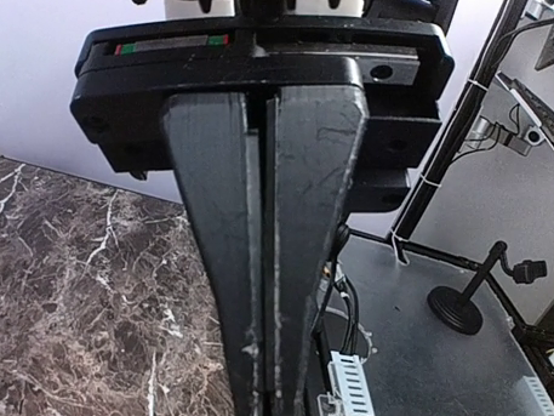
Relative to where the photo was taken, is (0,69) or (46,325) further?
(0,69)

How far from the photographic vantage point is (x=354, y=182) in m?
0.13

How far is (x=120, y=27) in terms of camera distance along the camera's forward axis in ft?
0.33

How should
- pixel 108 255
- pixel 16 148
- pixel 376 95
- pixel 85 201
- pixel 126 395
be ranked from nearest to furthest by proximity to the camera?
pixel 376 95 < pixel 126 395 < pixel 108 255 < pixel 85 201 < pixel 16 148

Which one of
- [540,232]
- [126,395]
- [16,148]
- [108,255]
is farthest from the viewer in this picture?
[540,232]

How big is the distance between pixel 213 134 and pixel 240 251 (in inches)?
1.00

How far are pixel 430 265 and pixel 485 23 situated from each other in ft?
1.56

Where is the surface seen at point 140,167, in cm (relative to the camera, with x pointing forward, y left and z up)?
(13.2, 4.5, 1.4)

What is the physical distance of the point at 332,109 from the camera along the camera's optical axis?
0.09m

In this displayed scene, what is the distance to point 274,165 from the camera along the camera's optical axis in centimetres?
8.6

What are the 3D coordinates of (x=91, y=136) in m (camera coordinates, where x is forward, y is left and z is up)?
(0.103, 0.049, 0.020)

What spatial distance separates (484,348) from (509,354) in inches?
2.49

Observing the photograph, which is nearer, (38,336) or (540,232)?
(38,336)

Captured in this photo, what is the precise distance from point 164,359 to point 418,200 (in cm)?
56.4

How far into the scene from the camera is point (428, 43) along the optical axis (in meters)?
0.10

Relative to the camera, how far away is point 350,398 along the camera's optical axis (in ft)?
1.39

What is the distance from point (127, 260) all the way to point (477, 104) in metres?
0.62

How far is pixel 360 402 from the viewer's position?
42.2 centimetres

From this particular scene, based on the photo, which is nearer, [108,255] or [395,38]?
[395,38]

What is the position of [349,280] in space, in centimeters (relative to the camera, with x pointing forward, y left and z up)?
(62.3, -11.1, -11.0)

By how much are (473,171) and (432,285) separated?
0.34 m

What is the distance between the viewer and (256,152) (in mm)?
88

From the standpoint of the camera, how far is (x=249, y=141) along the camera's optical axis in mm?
88
